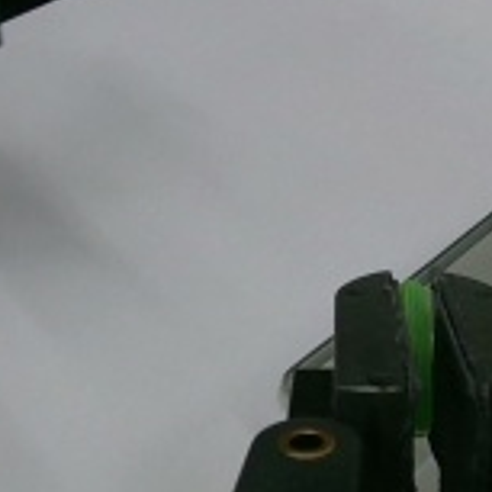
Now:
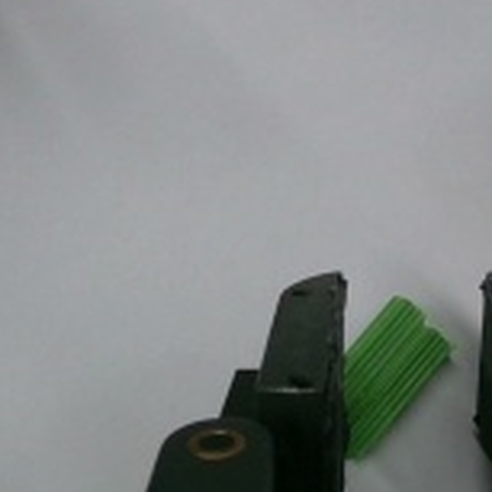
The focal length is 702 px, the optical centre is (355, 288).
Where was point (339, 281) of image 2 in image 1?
on the gripper
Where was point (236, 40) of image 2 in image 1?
[19, 400]
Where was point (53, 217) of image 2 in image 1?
out of view
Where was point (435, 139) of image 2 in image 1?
[131, 472]
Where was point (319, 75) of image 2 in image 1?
[69, 426]
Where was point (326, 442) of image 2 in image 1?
on the gripper
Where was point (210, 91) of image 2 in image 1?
out of view
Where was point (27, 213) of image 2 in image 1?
out of view
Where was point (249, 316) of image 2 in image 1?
out of view
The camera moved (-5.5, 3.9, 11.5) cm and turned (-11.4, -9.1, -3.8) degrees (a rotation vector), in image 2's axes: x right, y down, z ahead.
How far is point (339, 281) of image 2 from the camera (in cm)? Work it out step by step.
Same point in image 1: it moves with the camera, so can't triangulate
Estimated depth ≈ 9.5 cm
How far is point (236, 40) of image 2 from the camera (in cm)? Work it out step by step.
Same point in image 1: (19, 400)
Lens distortion: small
Without the rotation = (19, 400) rotated by (11.4, 9.1, 3.8) degrees = (148, 239)
Parallax in y = 239 - 40 = 199 px
Pixels from centre = 239 - 288 = -49 px
Depth = (focal length * move down - pixels from centre * move ahead) / parallax = (702 * 3.9 - (-49) * 11.5) / 199 = (2737.8 - (-563.5)) / 199 = 3301.3 / 199 = 16.6 cm
